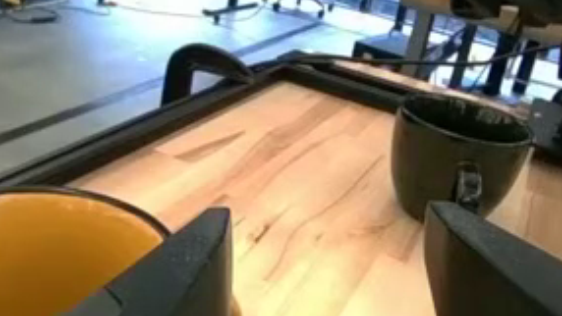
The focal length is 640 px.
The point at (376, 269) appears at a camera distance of 0.461 m.
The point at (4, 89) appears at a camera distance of 2.794 m.
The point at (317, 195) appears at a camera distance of 0.551 m.
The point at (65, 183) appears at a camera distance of 0.489 m.
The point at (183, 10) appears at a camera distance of 4.584 m.
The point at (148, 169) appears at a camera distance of 0.532 m.
